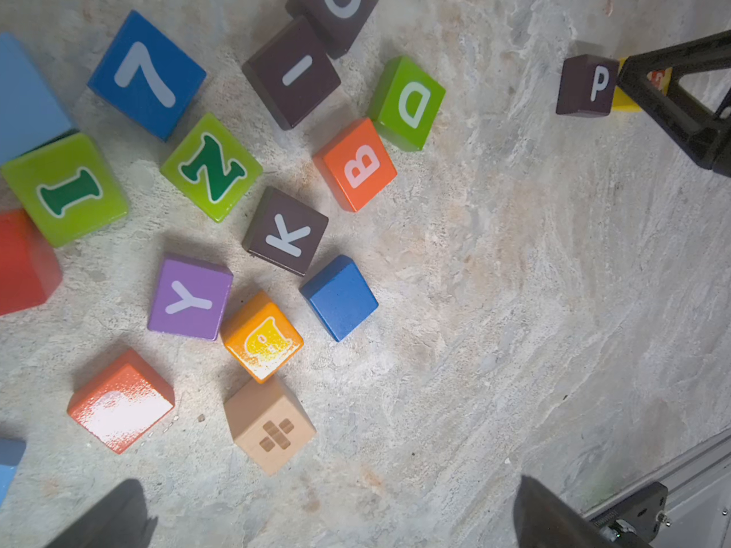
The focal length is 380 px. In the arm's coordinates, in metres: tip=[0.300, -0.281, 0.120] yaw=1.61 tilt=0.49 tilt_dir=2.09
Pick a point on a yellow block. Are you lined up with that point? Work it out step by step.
Yellow block: at (620, 102)
Going straight down, the gripper lands at: (249, 347)
Gap right in the picture ≈ 0.243 m
Gap up in the picture ≈ 0.110 m
Picture right, in the arm's axes = (cos(yaw), sin(yaw)) = (cos(1.61), sin(1.61)) = (-0.039, 0.999)
Picture up, in the arm's axes = (-sin(yaw), cos(yaw)) = (-0.999, -0.039)
Move = gap right · picture right + gap up · picture up = 0.243 · (-0.039, 0.999) + 0.110 · (-0.999, -0.039) = (-0.119, 0.238) m
Goal = tip + move = (0.300, -0.281) + (-0.119, 0.238) = (0.181, -0.043) m
Length of the move = √((-0.119)² + 0.238²) = 0.266 m
Lined up (within 0.02 m)? 0.266 ≥ 0.02, so no
